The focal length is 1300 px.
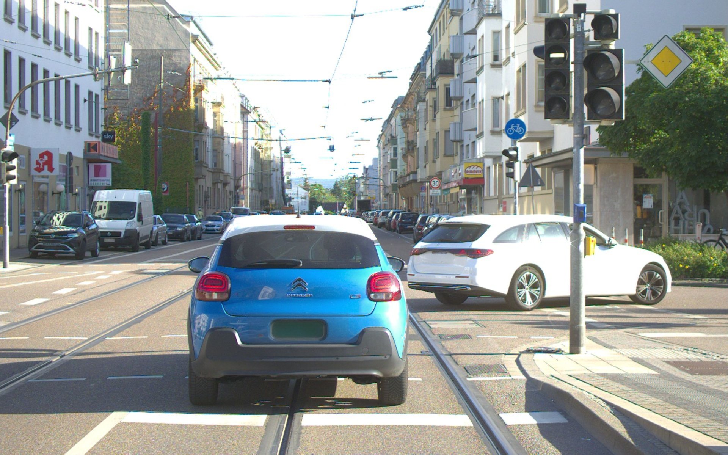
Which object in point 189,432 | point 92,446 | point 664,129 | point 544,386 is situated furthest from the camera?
point 664,129

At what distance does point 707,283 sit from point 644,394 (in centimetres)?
1929

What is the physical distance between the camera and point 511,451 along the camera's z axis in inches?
333

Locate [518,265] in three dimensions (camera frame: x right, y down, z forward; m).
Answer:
(2.37, 0.64, 19.68)

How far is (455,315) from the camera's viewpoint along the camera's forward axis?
19.0 m

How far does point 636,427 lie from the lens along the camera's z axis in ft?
27.2

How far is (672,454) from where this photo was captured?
7.50 m

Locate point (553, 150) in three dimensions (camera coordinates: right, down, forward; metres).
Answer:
(7.50, -2.81, 50.86)

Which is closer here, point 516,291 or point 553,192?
point 516,291

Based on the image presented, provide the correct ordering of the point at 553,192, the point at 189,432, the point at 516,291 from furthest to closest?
the point at 553,192, the point at 516,291, the point at 189,432

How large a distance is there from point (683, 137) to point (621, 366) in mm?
17688

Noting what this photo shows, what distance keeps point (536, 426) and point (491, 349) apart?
16.9 feet

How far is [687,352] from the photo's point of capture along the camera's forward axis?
14.1m

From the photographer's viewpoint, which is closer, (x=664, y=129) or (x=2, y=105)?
(x=664, y=129)

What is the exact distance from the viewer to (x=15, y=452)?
8195mm

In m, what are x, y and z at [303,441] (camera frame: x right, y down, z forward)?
(-0.40, 1.47, 8.77)

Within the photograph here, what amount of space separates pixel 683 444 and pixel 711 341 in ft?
28.2

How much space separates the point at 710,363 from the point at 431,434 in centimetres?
521

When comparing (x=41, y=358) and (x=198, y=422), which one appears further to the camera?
(x=41, y=358)

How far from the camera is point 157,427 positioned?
917 centimetres

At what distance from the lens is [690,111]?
2914 centimetres

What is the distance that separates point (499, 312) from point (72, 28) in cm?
4067

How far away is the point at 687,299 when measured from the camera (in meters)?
23.5
